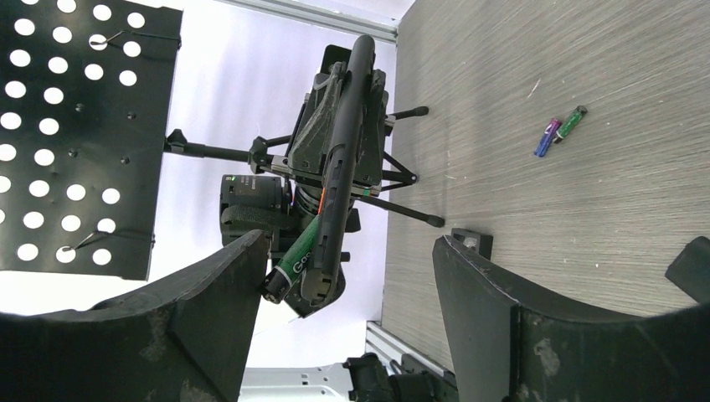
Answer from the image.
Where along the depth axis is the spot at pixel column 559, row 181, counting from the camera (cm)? 38 centimetres
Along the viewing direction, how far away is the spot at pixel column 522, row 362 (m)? 0.07 metres
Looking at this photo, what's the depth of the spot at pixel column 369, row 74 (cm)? 20 centimetres
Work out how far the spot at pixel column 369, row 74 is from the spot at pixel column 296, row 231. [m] 0.19 metres
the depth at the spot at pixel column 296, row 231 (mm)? 350 millimetres
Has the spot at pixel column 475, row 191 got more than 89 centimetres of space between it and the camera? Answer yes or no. no
